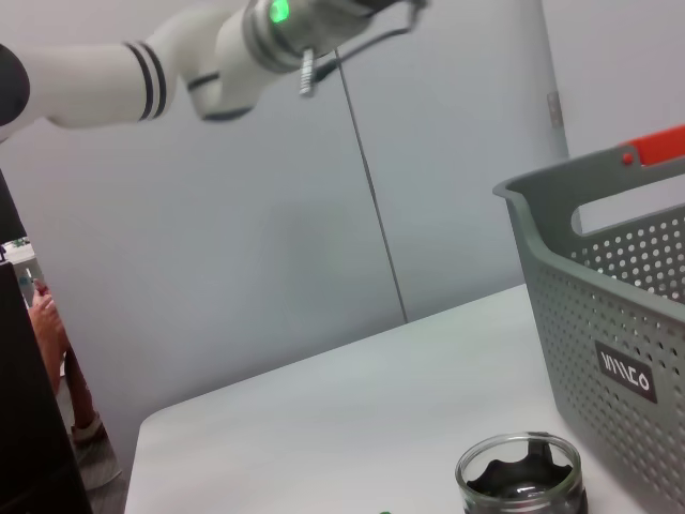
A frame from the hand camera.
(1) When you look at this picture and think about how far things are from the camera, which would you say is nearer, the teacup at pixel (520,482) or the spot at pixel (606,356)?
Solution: The spot at pixel (606,356).
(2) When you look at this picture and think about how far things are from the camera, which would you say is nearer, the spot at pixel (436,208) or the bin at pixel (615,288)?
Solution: The bin at pixel (615,288).
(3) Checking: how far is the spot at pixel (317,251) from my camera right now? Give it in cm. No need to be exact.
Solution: Roughly 83 centimetres.
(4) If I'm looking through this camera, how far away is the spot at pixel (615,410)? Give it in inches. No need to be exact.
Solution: Roughly 16 inches.
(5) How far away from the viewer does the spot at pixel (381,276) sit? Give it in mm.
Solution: Roughly 853 millimetres.
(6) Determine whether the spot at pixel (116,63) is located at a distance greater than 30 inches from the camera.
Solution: Nope.
